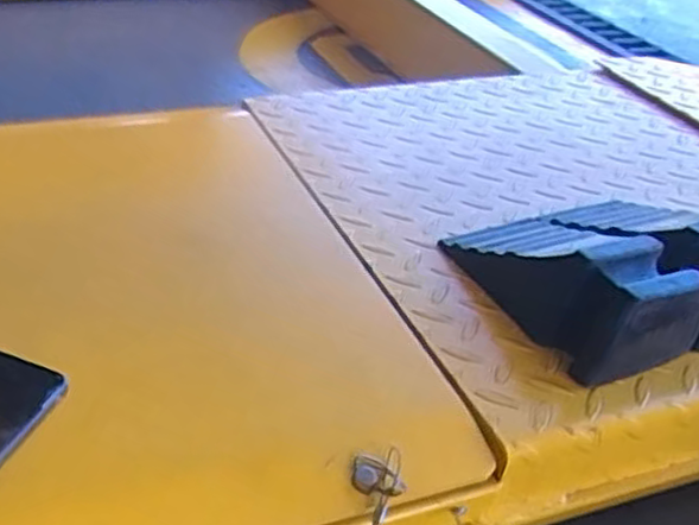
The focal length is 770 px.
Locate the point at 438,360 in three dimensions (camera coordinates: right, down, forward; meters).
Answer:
(0.056, 0.063, 0.502)

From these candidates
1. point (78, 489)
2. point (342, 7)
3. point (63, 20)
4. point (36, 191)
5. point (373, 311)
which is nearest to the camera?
point (78, 489)

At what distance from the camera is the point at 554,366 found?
50.5 cm

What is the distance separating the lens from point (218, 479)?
0.413 m

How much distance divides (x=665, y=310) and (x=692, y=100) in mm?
485

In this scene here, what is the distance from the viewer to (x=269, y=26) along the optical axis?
62.83 inches

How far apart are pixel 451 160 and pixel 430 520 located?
1.225 feet

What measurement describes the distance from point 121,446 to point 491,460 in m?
0.208

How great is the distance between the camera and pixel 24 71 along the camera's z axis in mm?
1332

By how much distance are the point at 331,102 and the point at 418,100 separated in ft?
0.310

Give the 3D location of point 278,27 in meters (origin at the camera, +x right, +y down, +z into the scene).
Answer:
(-0.147, -0.478, 1.583)

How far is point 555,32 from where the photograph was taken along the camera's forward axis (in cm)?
170.6

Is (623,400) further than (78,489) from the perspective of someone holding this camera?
Yes

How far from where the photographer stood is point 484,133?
0.783m

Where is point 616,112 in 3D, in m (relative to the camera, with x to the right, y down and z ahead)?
(0.280, -0.158, 0.850)

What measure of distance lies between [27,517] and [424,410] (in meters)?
0.226

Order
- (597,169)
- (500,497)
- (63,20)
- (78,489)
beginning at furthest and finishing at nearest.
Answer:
1. (63,20)
2. (597,169)
3. (500,497)
4. (78,489)

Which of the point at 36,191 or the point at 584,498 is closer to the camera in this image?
the point at 584,498

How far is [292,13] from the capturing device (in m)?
1.601

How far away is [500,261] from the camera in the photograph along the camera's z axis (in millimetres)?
552

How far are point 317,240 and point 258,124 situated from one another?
203 mm

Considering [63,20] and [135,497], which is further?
[63,20]

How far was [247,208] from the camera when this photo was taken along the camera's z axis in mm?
627
